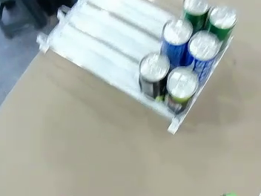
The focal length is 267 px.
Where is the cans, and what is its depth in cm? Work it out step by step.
Position in the image: (181, 49)
Edge pixels: (161, 39), (186, 46)
Apparent span = √((186 - 161)² + (46 - 39)²) = 26 px
Real span ≈ 4.4 cm
Distance from the camera = focal length × real span / apparent span = 267 × 4.4 / 26 = 45.2 cm
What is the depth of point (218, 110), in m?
0.554
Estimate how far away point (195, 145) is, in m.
0.538
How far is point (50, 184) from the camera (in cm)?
52.5
